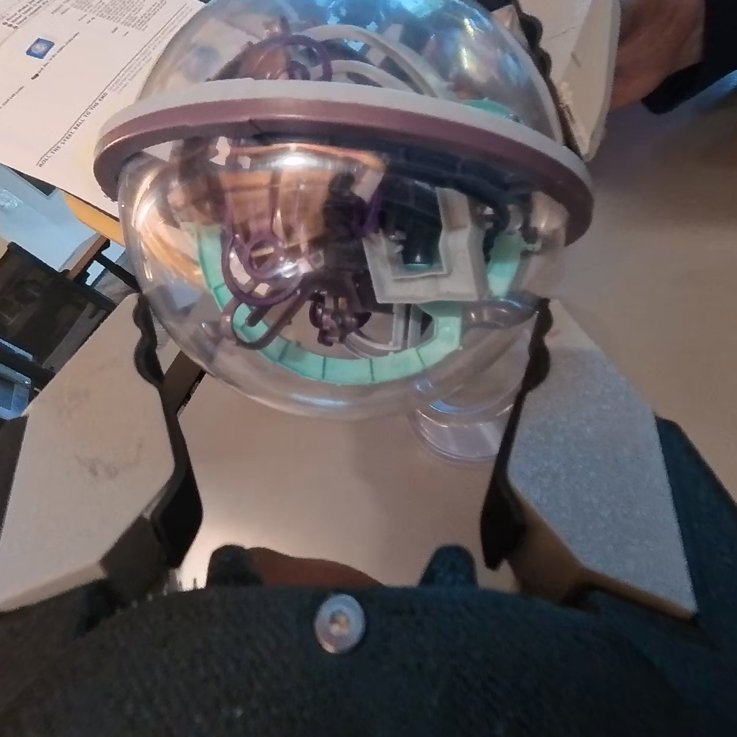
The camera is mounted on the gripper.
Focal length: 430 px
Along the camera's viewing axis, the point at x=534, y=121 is 10 centimeters out.
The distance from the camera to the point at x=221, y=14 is 10 centimeters.
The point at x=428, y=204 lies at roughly 9 centimeters from the camera.
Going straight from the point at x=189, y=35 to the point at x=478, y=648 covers 14 centimeters.
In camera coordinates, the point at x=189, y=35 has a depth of 10 centimeters.
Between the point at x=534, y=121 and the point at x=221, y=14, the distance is 8 centimeters.
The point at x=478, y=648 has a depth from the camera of 5 centimeters.
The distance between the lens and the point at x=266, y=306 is 10 centimeters.
